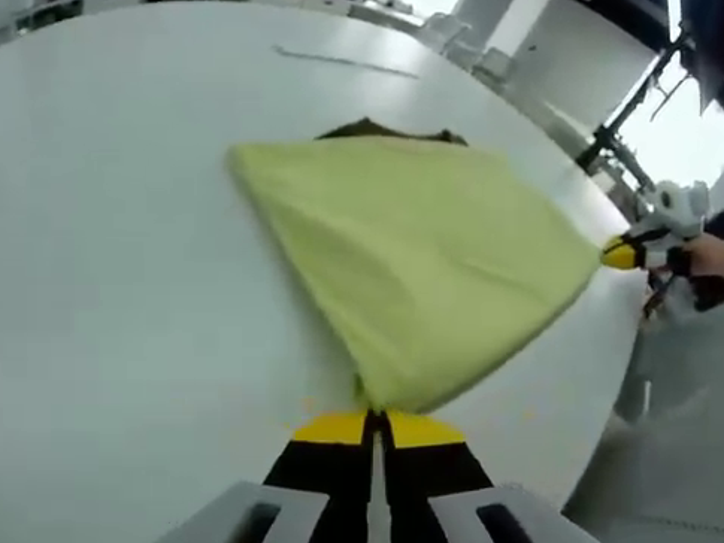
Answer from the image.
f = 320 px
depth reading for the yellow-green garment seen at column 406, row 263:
17.7 cm
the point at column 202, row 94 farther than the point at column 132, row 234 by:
10.2 cm
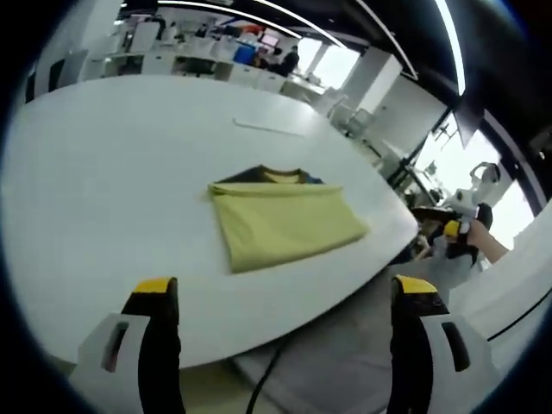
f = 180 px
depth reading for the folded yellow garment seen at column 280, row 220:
34.8 cm
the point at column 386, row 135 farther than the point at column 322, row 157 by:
363.6 cm
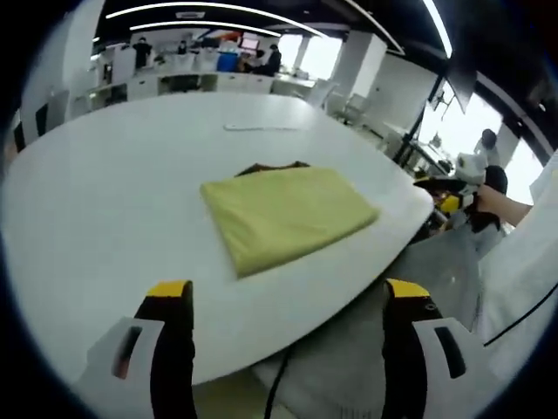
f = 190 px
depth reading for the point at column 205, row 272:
22.4 cm
